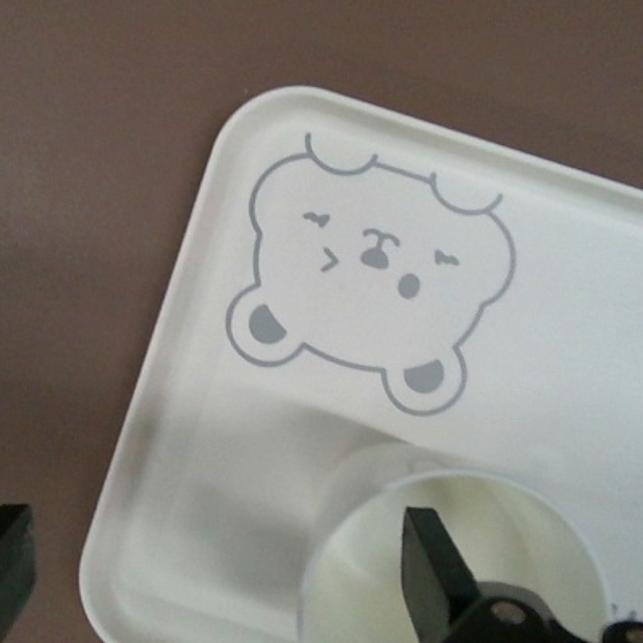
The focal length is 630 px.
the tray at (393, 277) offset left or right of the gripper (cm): right 6.2
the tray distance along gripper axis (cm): 7.9
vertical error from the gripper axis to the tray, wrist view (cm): up 6.6
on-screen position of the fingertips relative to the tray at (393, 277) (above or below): below
